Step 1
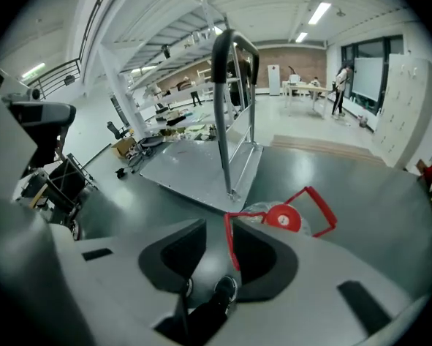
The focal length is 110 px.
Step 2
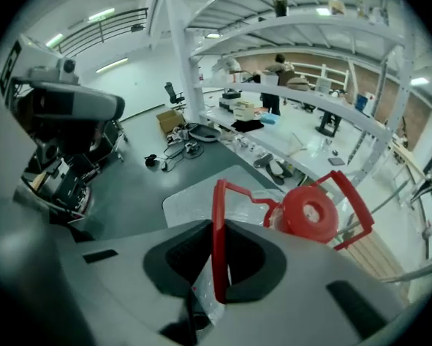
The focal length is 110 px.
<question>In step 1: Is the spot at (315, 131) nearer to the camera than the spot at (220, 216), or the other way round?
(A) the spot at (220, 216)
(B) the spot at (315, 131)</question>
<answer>(A) the spot at (220, 216)</answer>
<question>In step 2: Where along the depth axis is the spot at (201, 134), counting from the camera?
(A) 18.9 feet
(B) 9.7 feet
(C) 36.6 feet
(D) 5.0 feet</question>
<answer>(D) 5.0 feet</answer>
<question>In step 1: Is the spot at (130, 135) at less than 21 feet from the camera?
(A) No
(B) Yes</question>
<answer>(B) Yes</answer>
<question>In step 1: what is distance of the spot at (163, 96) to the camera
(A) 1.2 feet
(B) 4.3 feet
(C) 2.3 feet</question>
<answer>(B) 4.3 feet</answer>
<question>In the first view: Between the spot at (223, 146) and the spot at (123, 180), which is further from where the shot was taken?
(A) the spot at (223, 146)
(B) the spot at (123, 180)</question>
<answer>(B) the spot at (123, 180)</answer>
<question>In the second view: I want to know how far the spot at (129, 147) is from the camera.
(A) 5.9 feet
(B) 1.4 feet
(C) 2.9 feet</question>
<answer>(A) 5.9 feet</answer>
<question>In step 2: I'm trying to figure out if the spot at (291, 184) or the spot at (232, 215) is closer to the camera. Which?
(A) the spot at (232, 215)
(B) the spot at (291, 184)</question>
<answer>(A) the spot at (232, 215)</answer>
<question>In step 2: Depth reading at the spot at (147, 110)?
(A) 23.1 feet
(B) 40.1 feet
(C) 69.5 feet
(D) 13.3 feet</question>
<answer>(D) 13.3 feet</answer>
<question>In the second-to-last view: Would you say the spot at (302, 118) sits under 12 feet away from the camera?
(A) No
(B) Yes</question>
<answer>(B) Yes</answer>
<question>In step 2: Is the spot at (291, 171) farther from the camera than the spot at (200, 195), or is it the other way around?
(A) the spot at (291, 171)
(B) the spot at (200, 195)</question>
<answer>(A) the spot at (291, 171)</answer>
